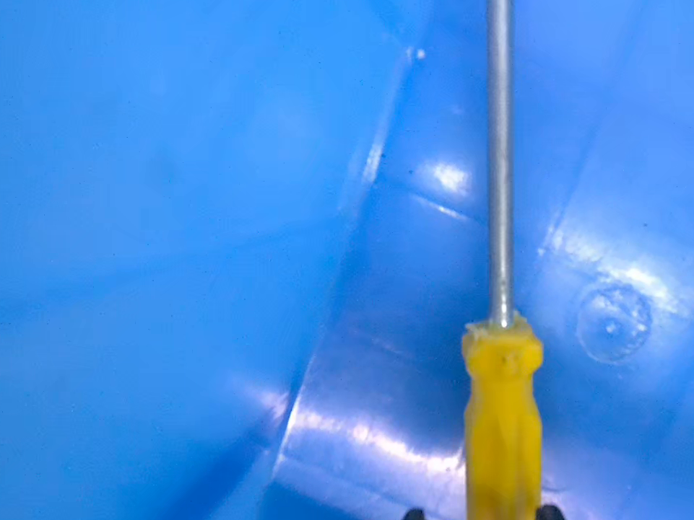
Seen from the camera, the spot at <560, 295> lies at a depth of 4 inches.
The depth of the spot at <561, 489> minus the depth of the screwdriver seen at <500, 474> comes out to 1 inch.
The distance from the camera to the spot at <526, 347> is 3 inches.
The 3D distance between the spot at <526, 347> and the screwdriver seen at <500, 474> comes to 1 inch.
The real-world distance between the spot at <541, 19> and the spot at <483, 508> is approximately 4 inches.
The spot at <541, 19> lies at roughly 4 inches from the camera.
